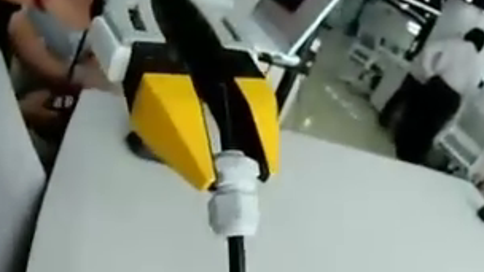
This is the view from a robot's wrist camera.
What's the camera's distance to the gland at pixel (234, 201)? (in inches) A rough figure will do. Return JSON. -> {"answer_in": 5}
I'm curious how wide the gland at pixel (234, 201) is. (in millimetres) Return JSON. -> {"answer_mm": 19}
